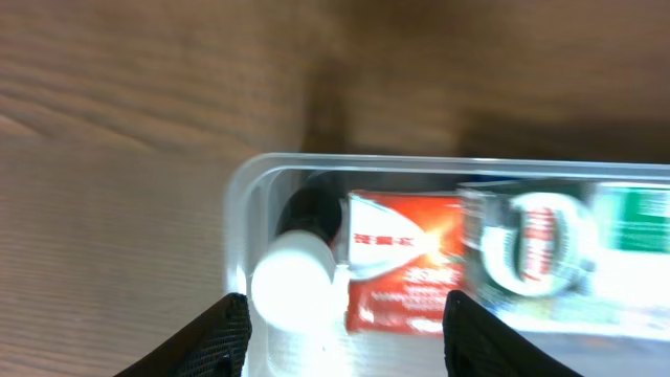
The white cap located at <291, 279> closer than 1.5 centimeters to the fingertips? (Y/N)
N
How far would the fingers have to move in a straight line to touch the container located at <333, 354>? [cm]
18.4 centimeters
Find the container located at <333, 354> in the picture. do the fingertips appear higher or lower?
higher
